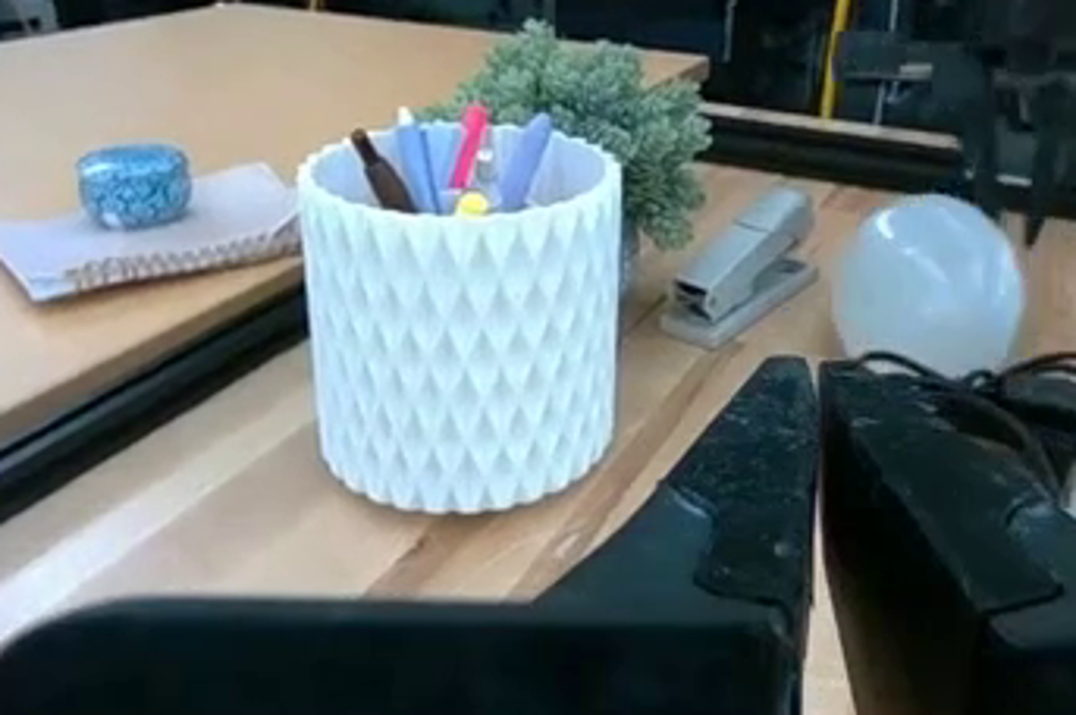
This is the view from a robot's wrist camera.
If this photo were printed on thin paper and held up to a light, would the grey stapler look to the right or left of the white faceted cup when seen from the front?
Right
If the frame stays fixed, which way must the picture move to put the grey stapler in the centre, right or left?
Left
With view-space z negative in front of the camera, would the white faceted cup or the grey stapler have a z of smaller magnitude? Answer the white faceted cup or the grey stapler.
The white faceted cup
